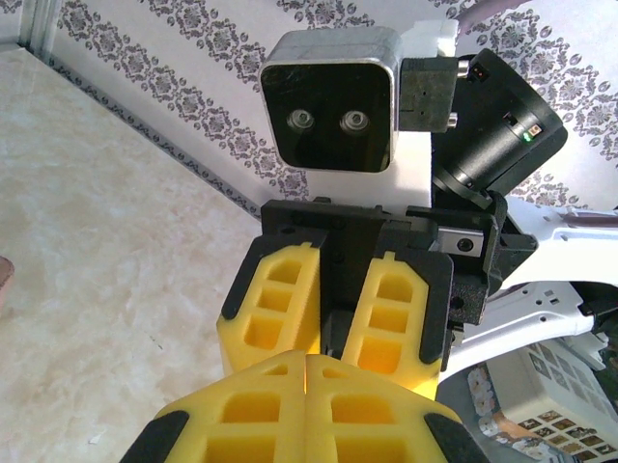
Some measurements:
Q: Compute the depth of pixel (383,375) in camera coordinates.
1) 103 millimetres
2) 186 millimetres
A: 1
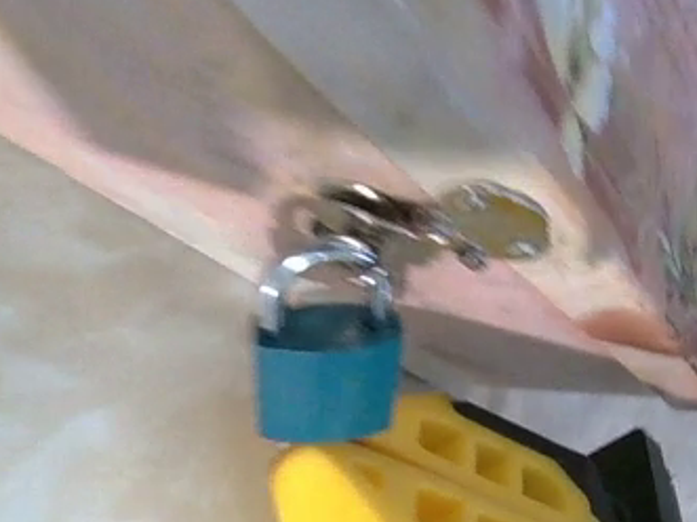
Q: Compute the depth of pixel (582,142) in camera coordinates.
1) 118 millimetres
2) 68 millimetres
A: 1
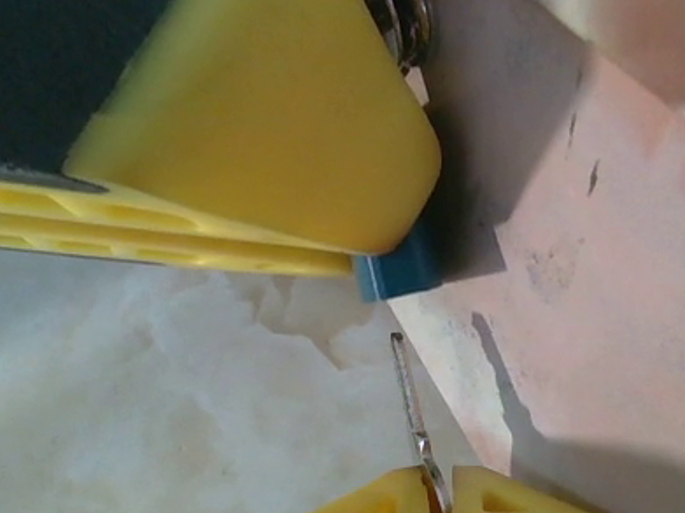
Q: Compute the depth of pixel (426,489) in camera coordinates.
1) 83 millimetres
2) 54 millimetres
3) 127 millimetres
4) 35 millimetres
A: 1
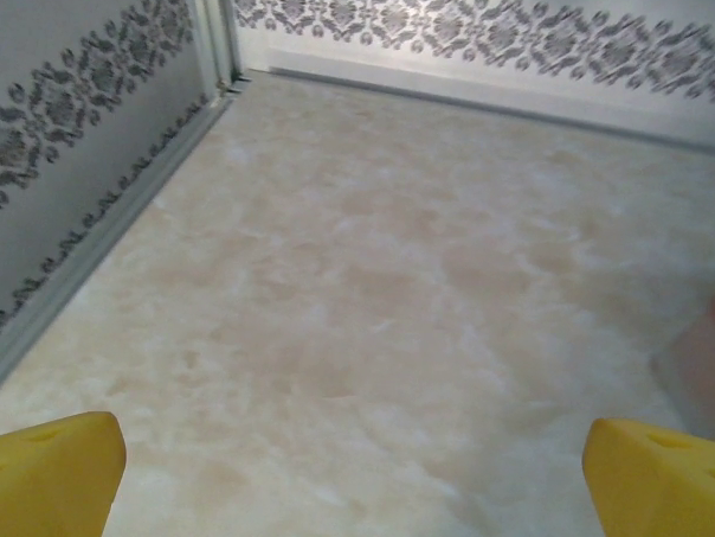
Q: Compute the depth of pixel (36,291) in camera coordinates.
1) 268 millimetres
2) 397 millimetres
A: 2
